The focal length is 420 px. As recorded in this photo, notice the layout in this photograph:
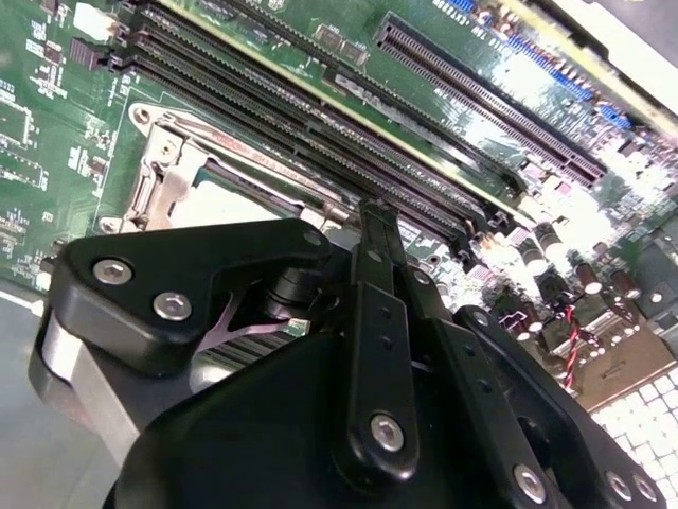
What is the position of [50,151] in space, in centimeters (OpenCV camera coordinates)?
(-11.2, -3.9, 16.1)

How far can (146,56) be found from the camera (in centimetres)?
13.4

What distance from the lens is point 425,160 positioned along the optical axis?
0.15 meters

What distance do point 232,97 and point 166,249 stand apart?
0.256ft

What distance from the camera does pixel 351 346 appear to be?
0.08m

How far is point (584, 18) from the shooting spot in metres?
0.06

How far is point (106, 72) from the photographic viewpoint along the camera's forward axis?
142mm

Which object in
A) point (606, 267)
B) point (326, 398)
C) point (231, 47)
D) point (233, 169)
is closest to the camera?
point (326, 398)

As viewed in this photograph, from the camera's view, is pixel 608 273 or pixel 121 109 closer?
pixel 121 109

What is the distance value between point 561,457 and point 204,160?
13.8cm

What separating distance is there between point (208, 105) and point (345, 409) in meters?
0.12

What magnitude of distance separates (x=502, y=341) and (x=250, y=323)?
2.67 inches

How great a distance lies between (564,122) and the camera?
140 millimetres

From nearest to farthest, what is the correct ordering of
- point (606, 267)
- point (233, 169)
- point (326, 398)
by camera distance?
1. point (326, 398)
2. point (233, 169)
3. point (606, 267)

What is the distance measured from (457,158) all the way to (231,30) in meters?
0.08

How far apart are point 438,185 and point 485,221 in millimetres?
22

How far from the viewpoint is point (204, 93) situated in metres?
0.14

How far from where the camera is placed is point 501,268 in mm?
179

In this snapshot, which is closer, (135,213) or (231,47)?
(231,47)

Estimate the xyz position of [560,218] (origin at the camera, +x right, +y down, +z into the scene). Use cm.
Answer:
(8.7, -1.3, 16.2)

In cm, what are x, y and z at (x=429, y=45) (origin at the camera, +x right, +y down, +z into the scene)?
(2.7, -6.2, 12.4)

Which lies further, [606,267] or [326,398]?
[606,267]

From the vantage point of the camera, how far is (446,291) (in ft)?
0.61
